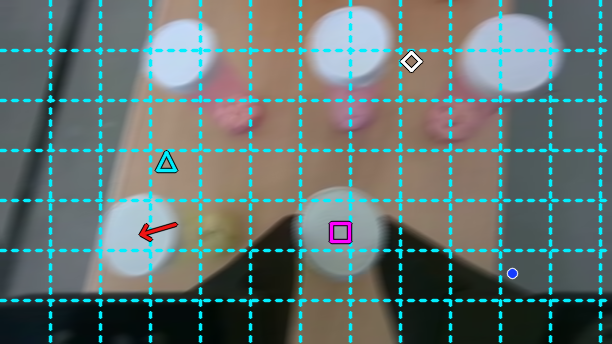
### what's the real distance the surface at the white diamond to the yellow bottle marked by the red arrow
Around 14.5 centimeters.

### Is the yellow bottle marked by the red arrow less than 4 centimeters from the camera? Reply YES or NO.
NO.

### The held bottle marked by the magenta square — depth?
It's about 9.0 centimeters away.

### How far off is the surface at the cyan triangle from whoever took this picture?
17.2 centimeters, roughly.

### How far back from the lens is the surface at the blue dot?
Approximately 17.3 centimeters.

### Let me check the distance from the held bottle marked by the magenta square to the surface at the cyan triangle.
Roughly 12.3 centimeters.

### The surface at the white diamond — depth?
That's 15.8 centimeters.

